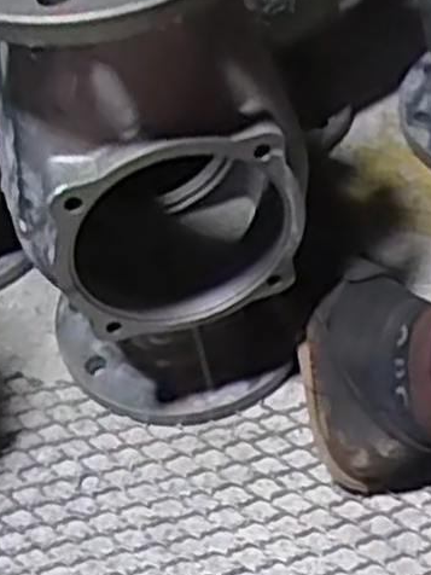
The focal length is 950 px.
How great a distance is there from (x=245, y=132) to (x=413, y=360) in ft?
0.64

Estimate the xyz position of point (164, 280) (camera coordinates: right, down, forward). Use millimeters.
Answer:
(-40, -4, 753)

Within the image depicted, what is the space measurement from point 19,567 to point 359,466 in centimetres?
25.8

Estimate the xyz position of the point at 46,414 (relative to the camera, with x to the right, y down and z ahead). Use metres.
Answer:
(-0.137, 0.104, 0.773)

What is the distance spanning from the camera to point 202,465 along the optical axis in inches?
28.61

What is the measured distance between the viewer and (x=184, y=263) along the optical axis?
747mm

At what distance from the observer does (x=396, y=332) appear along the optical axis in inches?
25.45

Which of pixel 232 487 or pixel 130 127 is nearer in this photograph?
pixel 130 127

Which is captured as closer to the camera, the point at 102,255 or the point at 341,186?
the point at 102,255

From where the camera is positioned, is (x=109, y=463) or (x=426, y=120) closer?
(x=109, y=463)

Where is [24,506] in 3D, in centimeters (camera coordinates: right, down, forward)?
(-14.6, 16.7, 71.8)

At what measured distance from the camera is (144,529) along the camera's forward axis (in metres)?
0.70

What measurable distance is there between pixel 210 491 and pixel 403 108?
17.68 inches

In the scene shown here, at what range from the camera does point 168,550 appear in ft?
2.24

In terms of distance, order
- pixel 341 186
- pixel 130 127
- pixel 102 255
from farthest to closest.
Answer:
pixel 341 186 → pixel 102 255 → pixel 130 127

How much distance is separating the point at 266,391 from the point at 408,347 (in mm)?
153

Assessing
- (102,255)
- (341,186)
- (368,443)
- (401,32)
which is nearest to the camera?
(368,443)

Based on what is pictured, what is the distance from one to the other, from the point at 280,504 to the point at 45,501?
0.592ft

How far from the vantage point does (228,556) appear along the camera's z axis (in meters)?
0.68

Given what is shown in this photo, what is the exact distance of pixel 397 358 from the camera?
0.64 m

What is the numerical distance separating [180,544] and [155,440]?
0.09 m

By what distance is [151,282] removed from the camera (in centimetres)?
75.2

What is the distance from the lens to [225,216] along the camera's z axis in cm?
72.8
